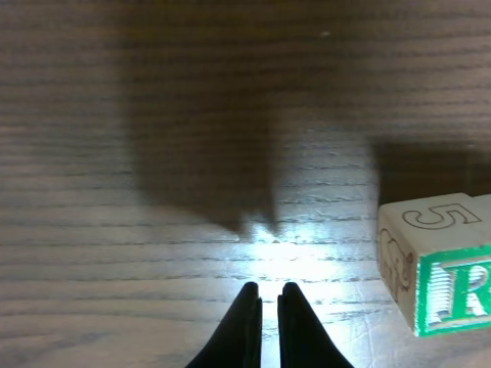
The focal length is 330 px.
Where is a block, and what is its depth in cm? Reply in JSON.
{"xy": [454, 256], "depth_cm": 8.2}
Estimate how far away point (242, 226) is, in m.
0.111
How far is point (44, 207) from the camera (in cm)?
10.5
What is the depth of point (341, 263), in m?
0.118
